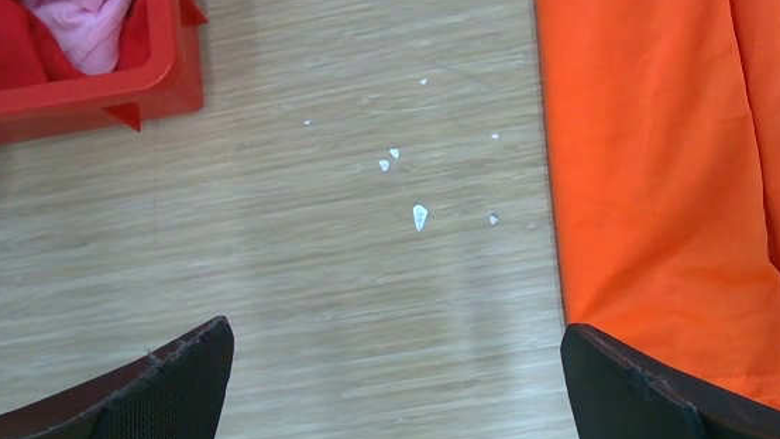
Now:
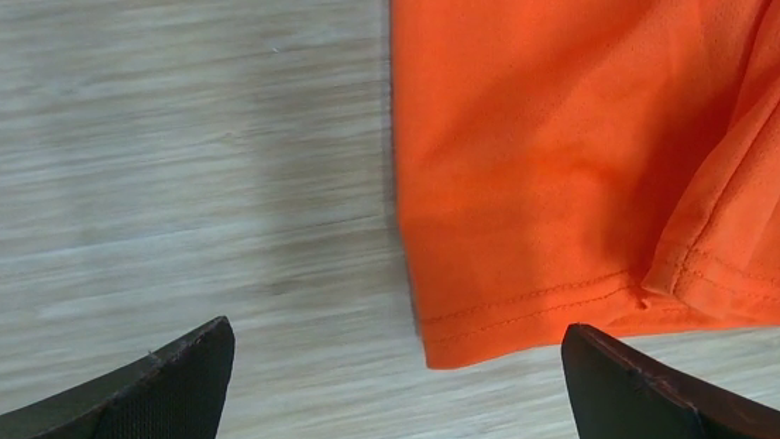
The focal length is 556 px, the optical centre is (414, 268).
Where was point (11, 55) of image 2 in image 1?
[350, 264]
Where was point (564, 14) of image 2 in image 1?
[620, 234]
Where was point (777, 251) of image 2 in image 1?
[779, 361]
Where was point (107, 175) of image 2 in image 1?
[385, 320]
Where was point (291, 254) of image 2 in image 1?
[476, 364]
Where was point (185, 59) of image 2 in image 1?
[428, 264]
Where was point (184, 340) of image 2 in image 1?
on the gripper
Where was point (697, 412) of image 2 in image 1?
on the gripper
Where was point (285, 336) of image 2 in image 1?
[471, 414]
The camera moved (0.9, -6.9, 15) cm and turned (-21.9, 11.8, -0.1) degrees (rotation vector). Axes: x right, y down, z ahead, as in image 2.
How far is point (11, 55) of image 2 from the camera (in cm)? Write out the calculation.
Same point in image 1: (350, 264)
Lens distortion: small
Corrected for the turn = (350, 264) rotated by (21.9, -11.8, 0.1) degrees = (217, 33)
Disparity in x = 217 - 11 = 206 px
Pixels from centre = 217 - 414 = -197 px
Depth = (focal length * move right - pixels from centre * move ahead) / disparity = (556 * 0.9 - (-197) * 15) / 206 = (500.4 - (-2955)) / 206 = 3455.4 / 206 = 16.8 cm
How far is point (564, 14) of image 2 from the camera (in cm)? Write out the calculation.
Same point in image 1: (620, 234)
Lens distortion: small
Corrected for the turn = (620, 234) rotated by (21.9, -11.8, 0.1) degrees = (510, 12)
Disparity in x = 510 - 564 = -54 px
Pixels from centre = 510 - 414 = 96 px
Depth = (focal length * move right - pixels from centre * move ahead) / disparity = (556 * 0.9 - 96 * 15) / (-54) = (500.4 - 1440) / (-54) = -939.6 / (-54) = 17.4 cm
